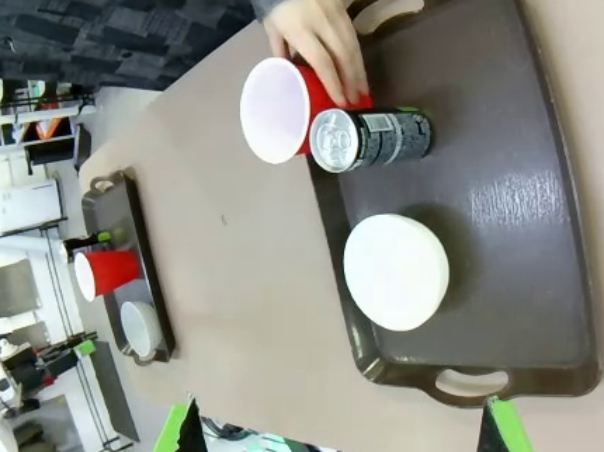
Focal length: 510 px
### I need to know which of the point at (92,428) and the point at (474,319) is farther from the camera.
point at (92,428)

### I need to know which of the point at (82,329) and the point at (394,316) is farther from the camera.
point at (82,329)

### I need to know which of the point at (493,306) and the point at (582,145) is farther from the camera.
point at (493,306)

### depth of the point at (197,235)
Measure in centimeters. Leave out the unit.
82.5

